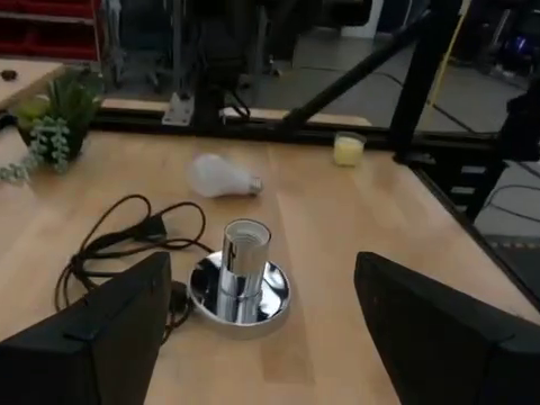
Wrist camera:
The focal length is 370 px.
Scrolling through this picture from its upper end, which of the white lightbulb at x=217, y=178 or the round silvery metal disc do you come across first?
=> The white lightbulb.
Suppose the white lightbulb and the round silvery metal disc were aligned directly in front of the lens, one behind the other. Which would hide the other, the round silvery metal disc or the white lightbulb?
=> The round silvery metal disc.
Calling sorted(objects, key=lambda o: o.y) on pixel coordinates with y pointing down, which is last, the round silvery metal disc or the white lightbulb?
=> The round silvery metal disc.
